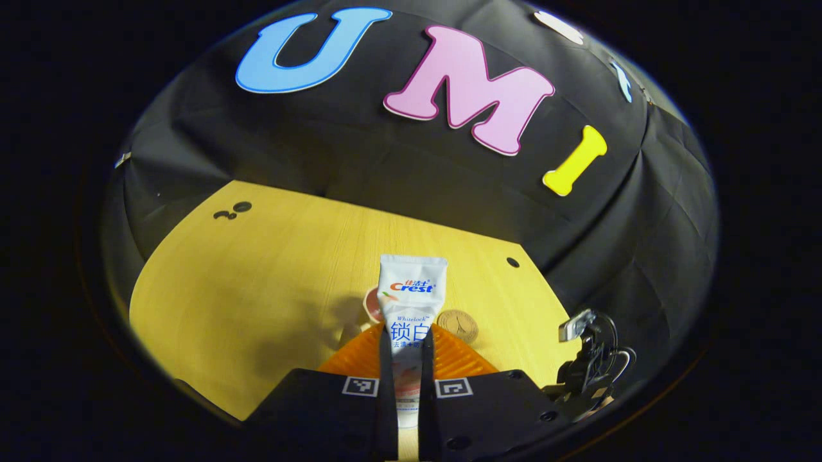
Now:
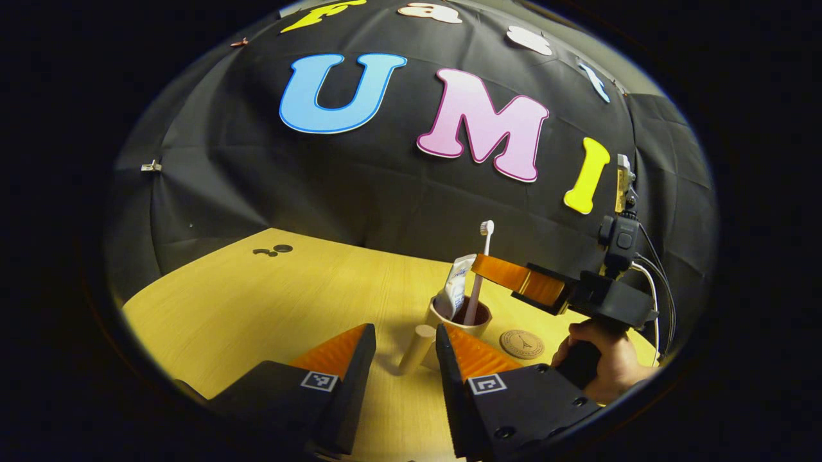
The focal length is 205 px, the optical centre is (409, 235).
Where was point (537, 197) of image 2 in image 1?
[514, 171]
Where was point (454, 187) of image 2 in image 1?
[421, 150]
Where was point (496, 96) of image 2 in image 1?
[495, 62]
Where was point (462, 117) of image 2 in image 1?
[445, 78]
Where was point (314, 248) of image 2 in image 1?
[273, 202]
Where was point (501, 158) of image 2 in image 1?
[482, 127]
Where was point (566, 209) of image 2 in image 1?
[543, 188]
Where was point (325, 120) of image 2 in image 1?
[282, 79]
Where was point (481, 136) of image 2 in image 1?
[463, 101]
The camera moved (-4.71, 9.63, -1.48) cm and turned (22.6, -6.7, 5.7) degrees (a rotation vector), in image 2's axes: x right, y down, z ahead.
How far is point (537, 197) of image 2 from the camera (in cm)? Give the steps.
Match in image 1: (514, 171)
Lens distortion: too large to triangulate
Depth by eye ≈ 51.9 cm
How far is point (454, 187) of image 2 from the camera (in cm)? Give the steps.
Match in image 1: (421, 150)
Lens distortion: too large to triangulate
Depth by eye ≈ 50.7 cm
